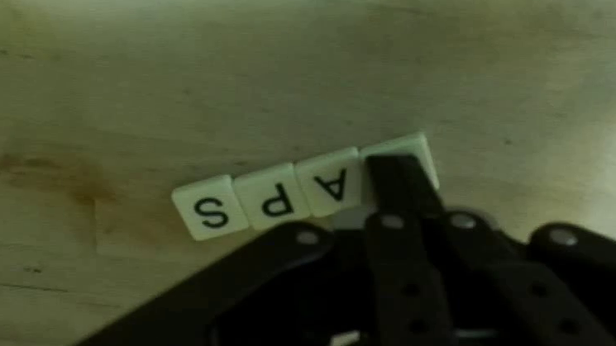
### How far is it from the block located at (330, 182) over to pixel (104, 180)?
Pixel (104, 180) lies at a distance from the block located at (330, 182) of about 6.7 cm.

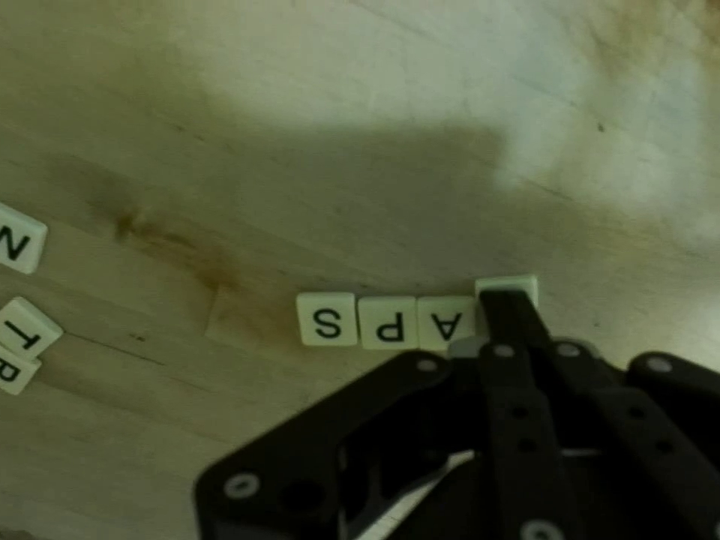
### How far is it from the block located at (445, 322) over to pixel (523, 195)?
Pixel (523, 195) lies at a distance from the block located at (445, 322) of about 4.7 cm.

